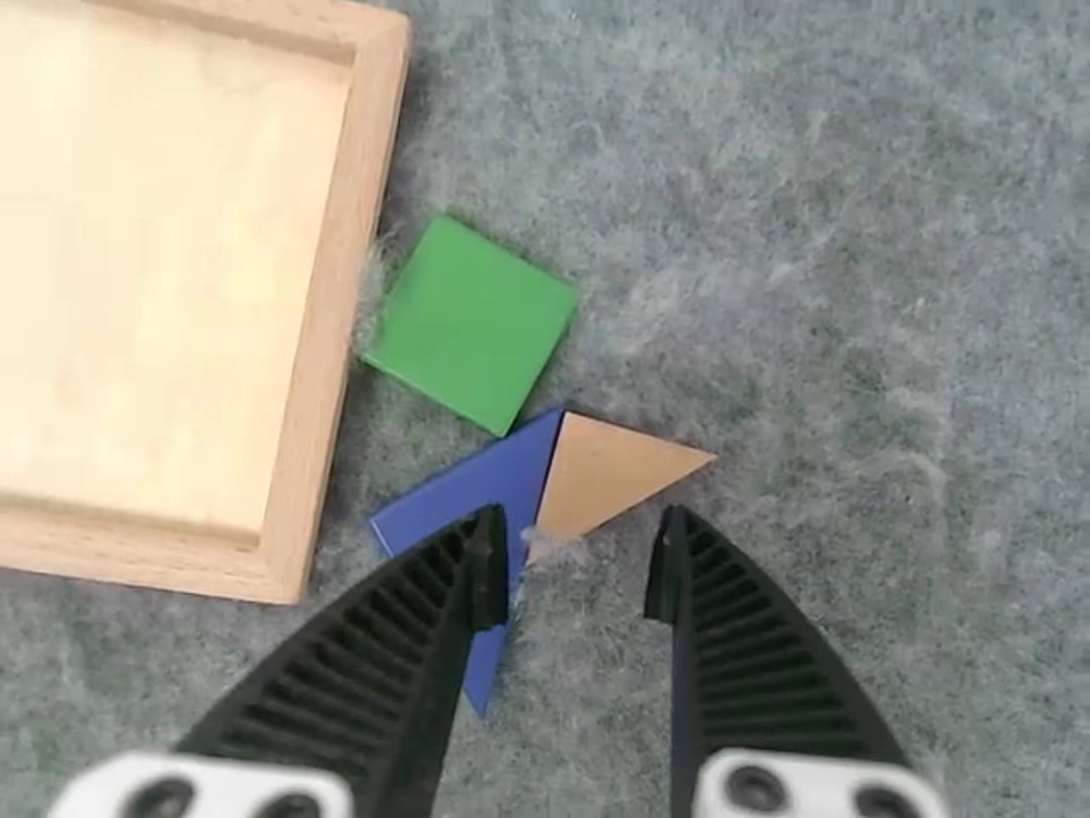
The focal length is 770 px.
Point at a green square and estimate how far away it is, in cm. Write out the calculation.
Position in the image: (474, 319)
Endpoints: (396, 283), (543, 366)
Size in the image = sqrt((543 - 396)^2 + (366 - 283)^2) = 169 px
True size: about 3.6 cm
Distance from the camera = focal length * true size / size in the image = 770 * 3.6 / 169 = 16.4 cm
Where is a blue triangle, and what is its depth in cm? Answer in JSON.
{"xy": [504, 472], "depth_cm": 16.3}
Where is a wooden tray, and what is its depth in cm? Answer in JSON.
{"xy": [195, 145], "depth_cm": 16.3}
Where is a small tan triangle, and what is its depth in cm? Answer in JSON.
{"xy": [607, 467], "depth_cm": 16.5}
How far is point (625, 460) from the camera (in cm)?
16.6
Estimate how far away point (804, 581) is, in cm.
17.9
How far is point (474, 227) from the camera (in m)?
0.17
